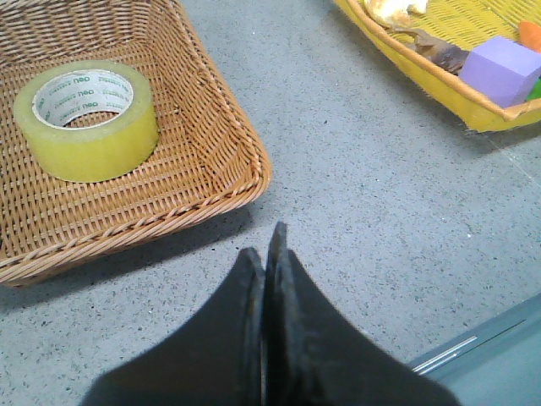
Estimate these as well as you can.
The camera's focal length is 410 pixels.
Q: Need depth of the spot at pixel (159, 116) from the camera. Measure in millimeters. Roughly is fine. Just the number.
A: 426
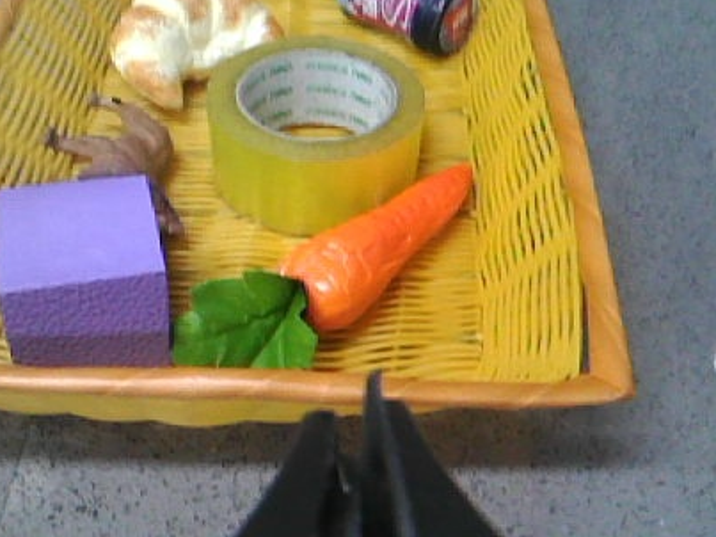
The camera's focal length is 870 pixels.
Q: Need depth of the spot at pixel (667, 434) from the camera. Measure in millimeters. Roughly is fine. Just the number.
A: 376
